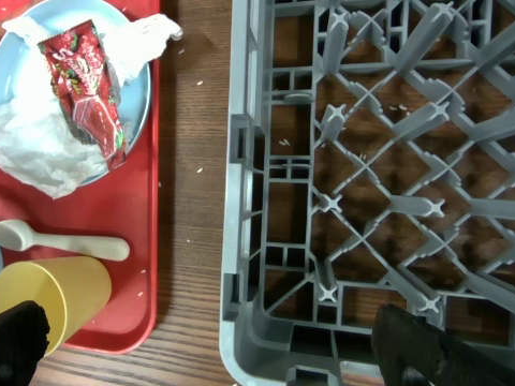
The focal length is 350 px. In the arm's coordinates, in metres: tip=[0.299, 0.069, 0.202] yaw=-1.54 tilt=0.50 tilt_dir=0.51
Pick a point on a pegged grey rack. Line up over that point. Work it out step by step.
Pegged grey rack: at (281, 350)
Spot straight below the gripper: (269, 235)
Error right in the picture ~ 0.013 m
Error up in the picture ~ -0.074 m
Picture right, in the arm's axes = (cos(yaw), sin(yaw)) = (cos(-1.54), sin(-1.54)) = (0.031, -1.000)
Picture up, in the arm's axes = (-sin(yaw), cos(yaw)) = (1.000, 0.031)
Move = error right * picture right + error up * picture up = 0.013 * (0.031, -1.000) + (-0.074) * (1.000, 0.031) = (-0.074, -0.015) m
Goal = tip + move = (0.299, 0.069) + (-0.074, -0.015) = (0.225, 0.054) m
Length of the move = sqrt((-0.074)**2 + (-0.015)**2) = 0.076 m
Lined up before moving (within 0.02 m)? 0.076 >= 0.02, so no
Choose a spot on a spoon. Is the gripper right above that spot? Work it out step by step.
Spoon: at (12, 232)
Spot straight below the gripper: (269, 235)
Error right in the picture ~ -0.263 m
Error up in the picture ~ -0.006 m
Picture right, in the arm's axes = (cos(yaw), sin(yaw)) = (cos(-1.54), sin(-1.54)) = (0.031, -1.000)
Picture up, in the arm's axes = (-sin(yaw), cos(yaw)) = (1.000, 0.031)
Move = error right * picture right + error up * picture up = -0.263 * (0.031, -1.000) + (-0.006) * (1.000, 0.031) = (-0.014, 0.263) m
Goal = tip + move = (0.299, 0.069) + (-0.014, 0.263) = (0.285, 0.332) m
Length of the move = sqrt((-0.014)**2 + 0.263**2) = 0.263 m
Lined up (within 0.02 m)? 0.263 >= 0.02, so no
